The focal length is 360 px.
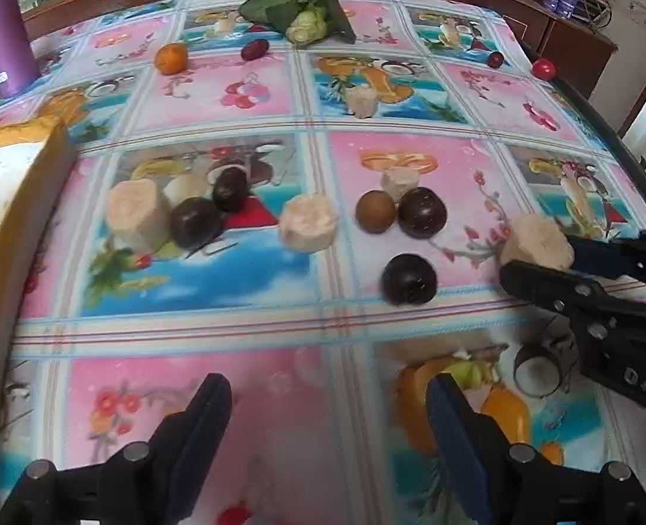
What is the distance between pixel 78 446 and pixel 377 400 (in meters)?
0.136

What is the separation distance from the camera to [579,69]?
3.444 feet

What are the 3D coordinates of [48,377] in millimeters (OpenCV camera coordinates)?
(-134, 53, 132)

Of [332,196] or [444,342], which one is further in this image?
[332,196]

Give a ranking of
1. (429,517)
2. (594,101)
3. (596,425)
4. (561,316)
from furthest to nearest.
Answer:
(594,101) > (561,316) > (596,425) > (429,517)

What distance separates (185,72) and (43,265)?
22.0 centimetres

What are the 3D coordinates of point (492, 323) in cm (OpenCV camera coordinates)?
(8.6, 3.0, 16.8)

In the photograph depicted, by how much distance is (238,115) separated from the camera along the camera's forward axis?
245 millimetres

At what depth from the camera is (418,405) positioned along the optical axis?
5.63 inches

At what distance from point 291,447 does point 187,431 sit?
6.3 centimetres

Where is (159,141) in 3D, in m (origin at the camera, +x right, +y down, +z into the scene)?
(-0.114, -0.086, 0.227)

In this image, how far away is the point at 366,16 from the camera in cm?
38.2

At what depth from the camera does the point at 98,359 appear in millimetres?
142

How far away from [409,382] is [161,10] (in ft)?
1.718

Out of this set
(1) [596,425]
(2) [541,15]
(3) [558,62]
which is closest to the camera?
(1) [596,425]

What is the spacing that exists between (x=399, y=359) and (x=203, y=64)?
31.2cm

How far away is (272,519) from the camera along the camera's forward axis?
0.112 meters

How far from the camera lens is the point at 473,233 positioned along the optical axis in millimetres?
200

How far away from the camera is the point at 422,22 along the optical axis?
39.0cm

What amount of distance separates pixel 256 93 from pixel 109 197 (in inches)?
6.23

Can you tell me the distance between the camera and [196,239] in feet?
0.559

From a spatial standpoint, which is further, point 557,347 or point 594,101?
point 594,101
